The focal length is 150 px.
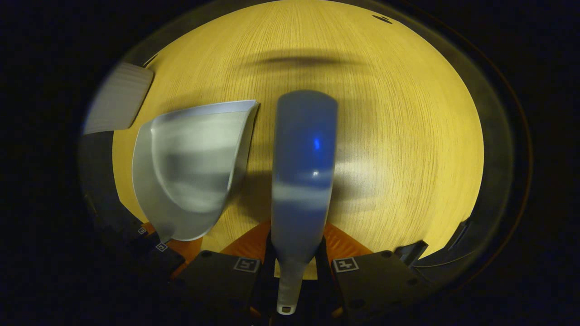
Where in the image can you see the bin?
[120,97]

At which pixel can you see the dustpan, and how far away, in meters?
[195, 167], 0.159 meters

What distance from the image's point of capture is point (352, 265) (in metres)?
0.06

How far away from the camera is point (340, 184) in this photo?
14.6cm

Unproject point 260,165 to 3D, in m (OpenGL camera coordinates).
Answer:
(-0.033, 0.001, -0.155)

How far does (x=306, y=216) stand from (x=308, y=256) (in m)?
0.05

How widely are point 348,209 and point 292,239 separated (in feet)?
0.30

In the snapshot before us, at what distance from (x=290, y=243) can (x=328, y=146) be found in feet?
0.25

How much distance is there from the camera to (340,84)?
0.426 ft

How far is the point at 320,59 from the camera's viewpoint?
0.12 metres

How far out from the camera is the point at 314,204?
0.08 metres

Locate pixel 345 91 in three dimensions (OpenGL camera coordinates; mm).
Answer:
(60, 93, -131)

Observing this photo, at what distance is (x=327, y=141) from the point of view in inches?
2.90

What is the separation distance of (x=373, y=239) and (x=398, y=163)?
12.0 centimetres

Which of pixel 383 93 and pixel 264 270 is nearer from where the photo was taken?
pixel 264 270

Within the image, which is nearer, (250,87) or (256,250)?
(256,250)

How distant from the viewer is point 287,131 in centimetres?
7.4

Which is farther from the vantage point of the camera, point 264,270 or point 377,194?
point 377,194

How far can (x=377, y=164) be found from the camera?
0.449ft
